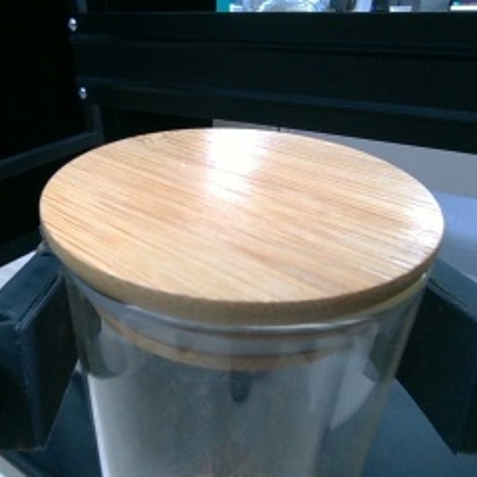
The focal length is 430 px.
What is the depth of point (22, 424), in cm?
7.3
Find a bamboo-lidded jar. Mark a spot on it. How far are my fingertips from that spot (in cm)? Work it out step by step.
Where the fingertips would meet: pixel (222, 264), depth: about 11.2 cm
Bamboo-lidded jar: pixel (243, 239), depth: about 6.5 cm
Ahead = object depth - fingertip depth = 6.5 - 11.2 = -4.7 cm
Right of the fingertips: about -0.1 cm
Down from the fingertips: about -0.6 cm
Distance = sqrt(ahead^2 + right^2 + down^2) = sqrt((-4.7)^2 + (-0.1)^2 + (-0.6)^2) = 4.7 cm
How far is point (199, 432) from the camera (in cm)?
6.4
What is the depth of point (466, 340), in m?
0.071
